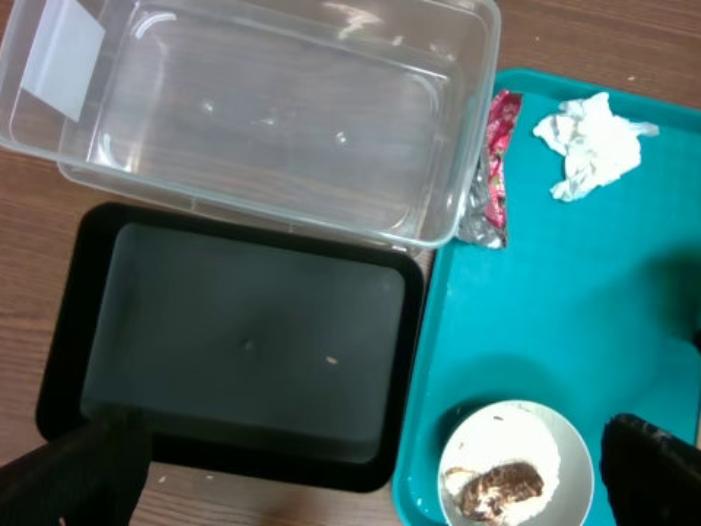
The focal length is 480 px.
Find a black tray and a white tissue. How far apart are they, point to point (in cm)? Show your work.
Black tray: pixel (238, 328), depth ≈ 39.6 cm
White tissue: pixel (592, 136), depth ≈ 40.3 cm
Difference in the image plane ≈ 34.0 cm
Depth difference = 40.3 - 39.6 = 0.7 cm
Straight-line distance = √(difference in the image plane² + depth difference²) = √(34.0² + 0.7²) = 34.0 cm
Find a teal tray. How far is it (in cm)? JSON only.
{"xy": [562, 319], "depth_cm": 41.7}
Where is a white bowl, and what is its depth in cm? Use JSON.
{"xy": [485, 425], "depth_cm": 39.3}
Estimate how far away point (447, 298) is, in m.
0.411
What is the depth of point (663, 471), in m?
0.076
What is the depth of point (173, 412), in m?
0.387
